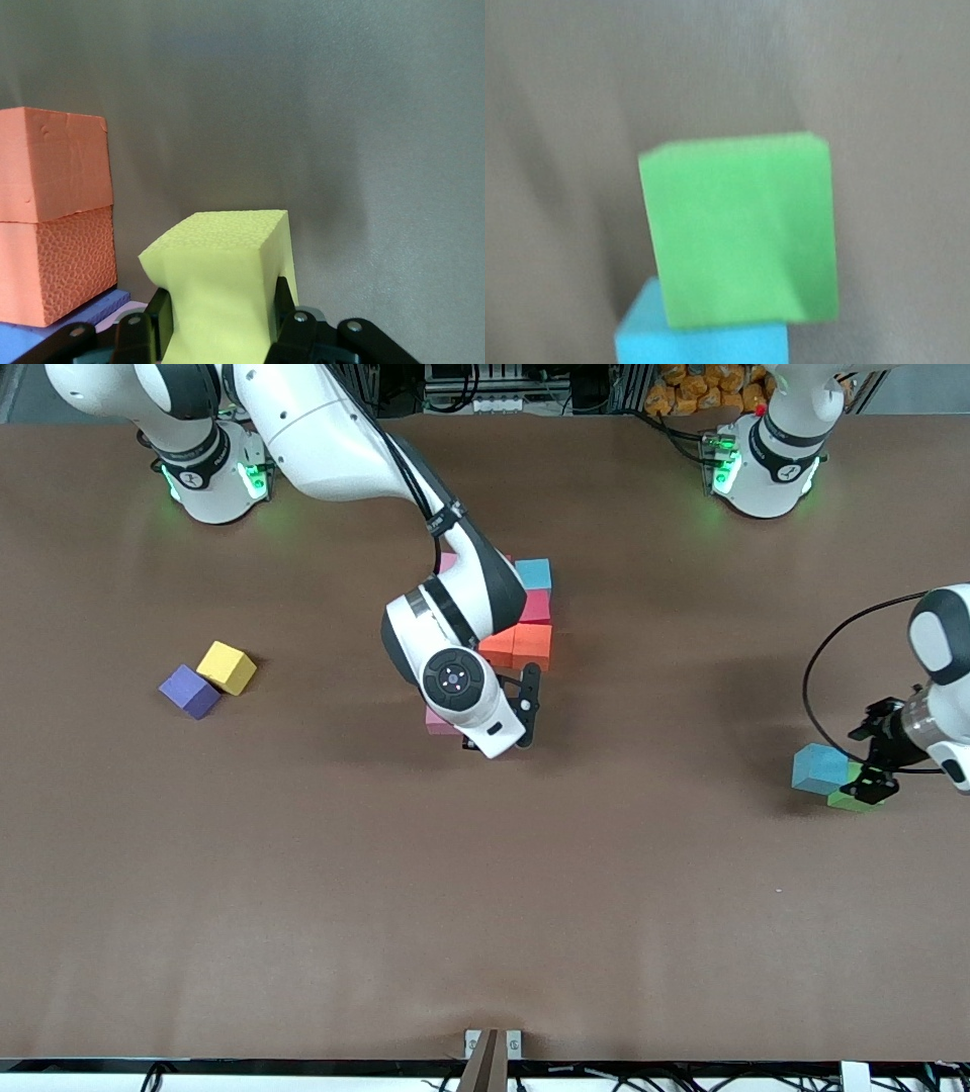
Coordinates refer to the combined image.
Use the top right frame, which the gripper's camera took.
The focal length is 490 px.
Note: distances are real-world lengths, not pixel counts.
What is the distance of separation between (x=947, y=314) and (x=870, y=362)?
4.3 centimetres

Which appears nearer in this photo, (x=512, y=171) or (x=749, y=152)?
(x=749, y=152)

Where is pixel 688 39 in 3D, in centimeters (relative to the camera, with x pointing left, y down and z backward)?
(1.5, -5.8, -21.0)

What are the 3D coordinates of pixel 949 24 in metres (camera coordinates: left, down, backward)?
(-0.092, -0.065, -0.206)

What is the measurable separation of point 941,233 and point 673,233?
0.13m

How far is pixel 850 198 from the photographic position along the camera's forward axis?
21.7cm

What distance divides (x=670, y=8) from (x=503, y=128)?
0.09m

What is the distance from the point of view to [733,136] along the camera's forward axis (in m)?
0.21

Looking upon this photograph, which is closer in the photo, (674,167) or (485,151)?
(674,167)

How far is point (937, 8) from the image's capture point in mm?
206

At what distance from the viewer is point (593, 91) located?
8.42 inches

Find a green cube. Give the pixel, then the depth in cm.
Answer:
[739, 231], 16.0 cm

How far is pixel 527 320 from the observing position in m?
0.23

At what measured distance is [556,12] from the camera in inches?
8.26

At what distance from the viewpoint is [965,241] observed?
0.22 metres

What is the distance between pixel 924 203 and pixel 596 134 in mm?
147

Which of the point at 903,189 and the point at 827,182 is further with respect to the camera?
the point at 903,189

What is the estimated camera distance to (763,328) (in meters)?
0.16
